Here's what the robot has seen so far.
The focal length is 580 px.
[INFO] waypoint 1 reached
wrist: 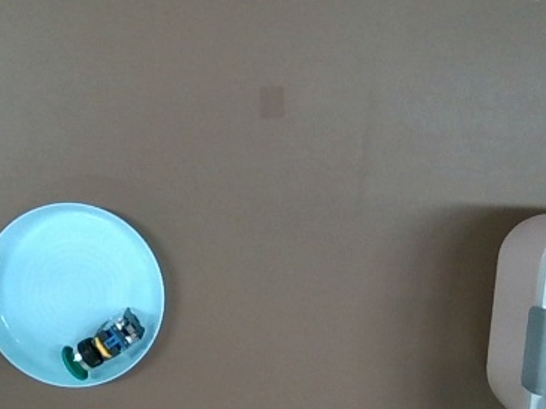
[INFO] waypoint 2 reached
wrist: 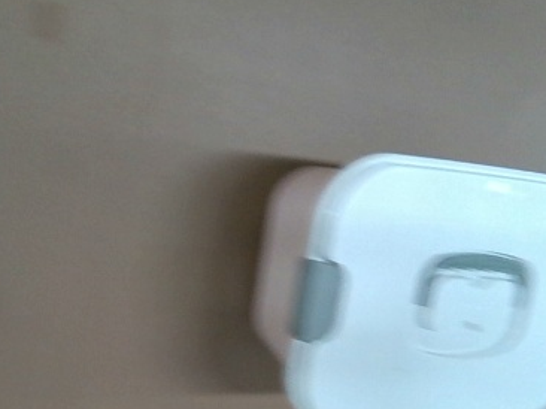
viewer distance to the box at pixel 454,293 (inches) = 20.1
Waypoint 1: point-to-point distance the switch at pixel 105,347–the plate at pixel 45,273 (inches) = 4.0
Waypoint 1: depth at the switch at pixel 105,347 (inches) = 20.5
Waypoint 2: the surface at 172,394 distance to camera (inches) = 22.7
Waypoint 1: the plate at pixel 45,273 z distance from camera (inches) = 21.8
